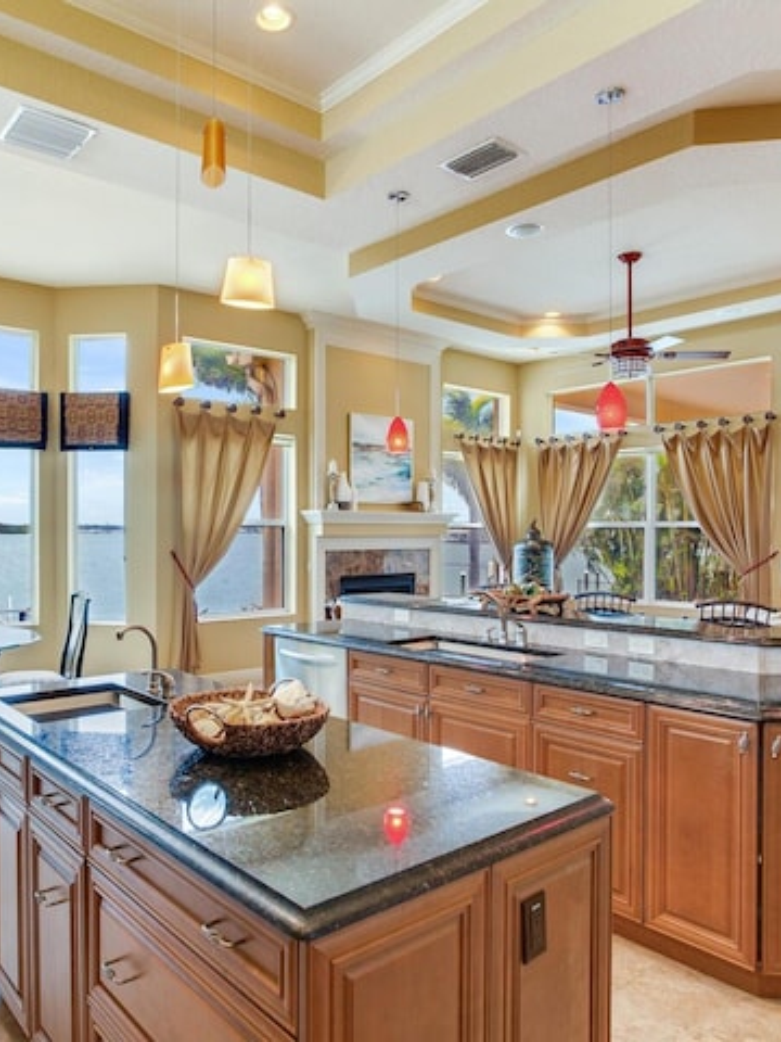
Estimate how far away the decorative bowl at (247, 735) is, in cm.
179.3
